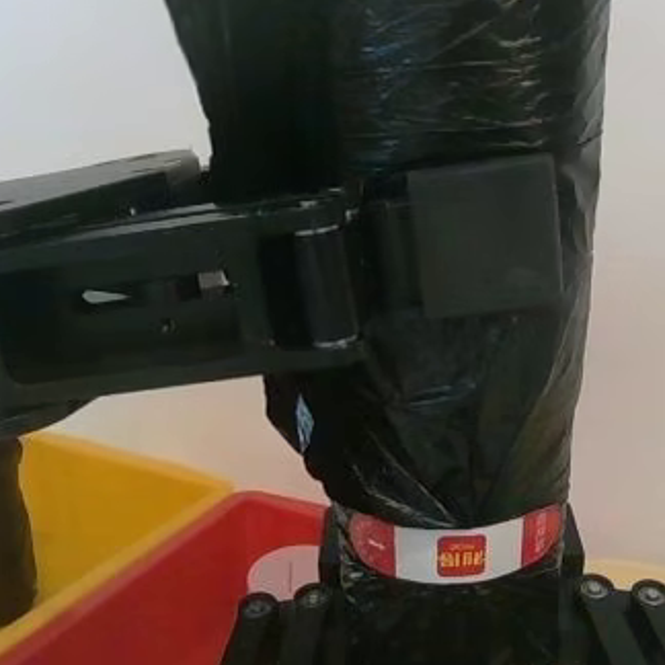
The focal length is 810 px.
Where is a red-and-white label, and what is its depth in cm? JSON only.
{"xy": [403, 553], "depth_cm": 14.0}
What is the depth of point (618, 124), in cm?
36.9
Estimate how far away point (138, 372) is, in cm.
10.7
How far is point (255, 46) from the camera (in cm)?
11.0
